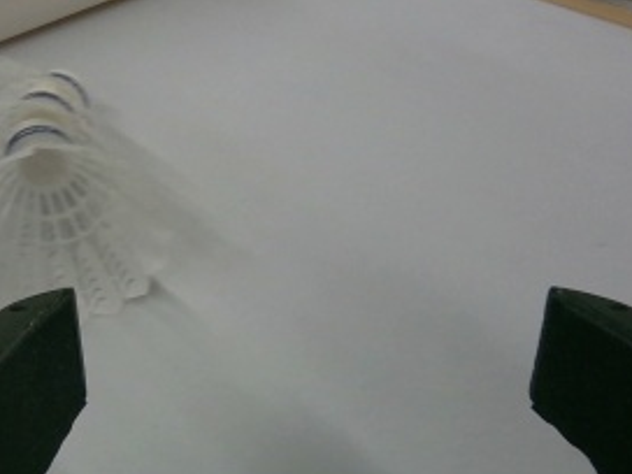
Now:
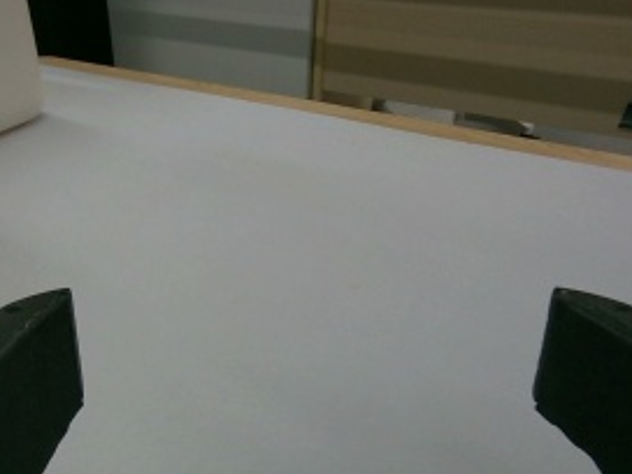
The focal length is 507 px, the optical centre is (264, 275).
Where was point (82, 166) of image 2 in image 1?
[261, 33]
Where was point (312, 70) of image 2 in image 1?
out of view
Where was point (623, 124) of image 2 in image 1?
out of view
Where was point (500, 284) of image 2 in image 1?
out of view
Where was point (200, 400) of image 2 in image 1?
[429, 356]
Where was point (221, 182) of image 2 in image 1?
[426, 77]
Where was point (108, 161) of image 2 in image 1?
[290, 31]
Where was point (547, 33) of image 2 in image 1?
out of view
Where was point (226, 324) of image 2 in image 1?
[450, 264]
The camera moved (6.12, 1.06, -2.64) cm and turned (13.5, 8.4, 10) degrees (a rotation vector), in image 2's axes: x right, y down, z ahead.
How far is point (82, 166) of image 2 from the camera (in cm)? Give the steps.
In image 1: (261, 33)
Lens distortion: small
With the camera's turn undone = (261, 33) rotated by (-13.5, -8.4, -10) degrees = (160, 174)
Parallax in x = 160 - 82 = 78 px
Pixels from centre = 160 - 264 = -104 px
Depth = (focal length * move right - pixels from centre * move ahead) / parallax = (507 * 6.12 - (-104) * (-2.64)) / 78 = (3102.84 - 274.56) / 78 = 2828.28 / 78 = 36.3 cm
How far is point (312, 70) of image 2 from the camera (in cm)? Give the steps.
In image 1: out of view, so can't triangulate
Depth: about 149.8 cm
